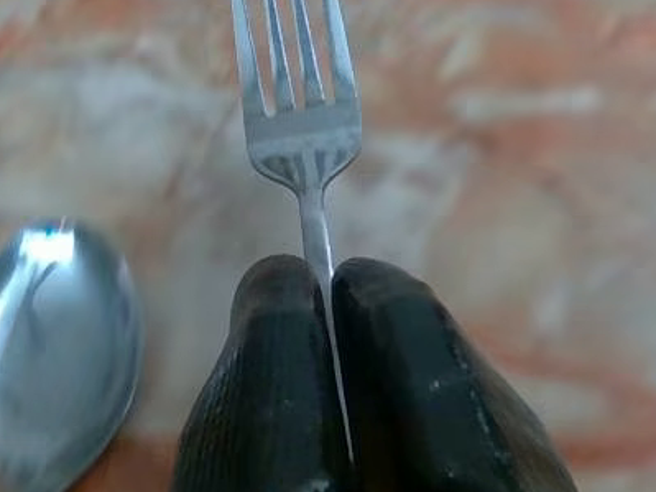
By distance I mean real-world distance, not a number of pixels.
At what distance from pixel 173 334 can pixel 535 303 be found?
0.250ft

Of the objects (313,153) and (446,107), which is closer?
(313,153)

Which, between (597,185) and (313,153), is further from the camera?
(597,185)

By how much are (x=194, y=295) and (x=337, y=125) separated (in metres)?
0.051

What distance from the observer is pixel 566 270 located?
14.6 cm

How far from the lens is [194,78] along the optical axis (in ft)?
0.667

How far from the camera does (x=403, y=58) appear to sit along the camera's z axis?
197 millimetres

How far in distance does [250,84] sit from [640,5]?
124mm

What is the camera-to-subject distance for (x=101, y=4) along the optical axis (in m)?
0.238

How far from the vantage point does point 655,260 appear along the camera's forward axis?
145 millimetres

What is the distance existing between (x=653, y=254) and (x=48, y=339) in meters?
0.125

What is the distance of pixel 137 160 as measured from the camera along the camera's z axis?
0.599 ft

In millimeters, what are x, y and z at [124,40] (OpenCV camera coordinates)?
(-70, -71, 222)

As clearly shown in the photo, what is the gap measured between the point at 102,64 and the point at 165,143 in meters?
0.051

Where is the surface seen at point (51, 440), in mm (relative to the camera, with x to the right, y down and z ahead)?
(-52, 36, 120)

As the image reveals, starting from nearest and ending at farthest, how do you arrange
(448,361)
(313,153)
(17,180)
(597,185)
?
1. (448,361)
2. (313,153)
3. (597,185)
4. (17,180)

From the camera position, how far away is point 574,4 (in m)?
0.203

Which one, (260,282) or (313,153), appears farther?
(313,153)

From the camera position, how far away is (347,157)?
132 millimetres

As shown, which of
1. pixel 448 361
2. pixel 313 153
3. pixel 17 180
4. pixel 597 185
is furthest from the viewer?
pixel 17 180

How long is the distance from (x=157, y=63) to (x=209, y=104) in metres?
0.031

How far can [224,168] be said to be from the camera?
176 millimetres

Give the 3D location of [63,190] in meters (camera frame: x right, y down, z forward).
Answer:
(-0.074, -0.015, 0.179)
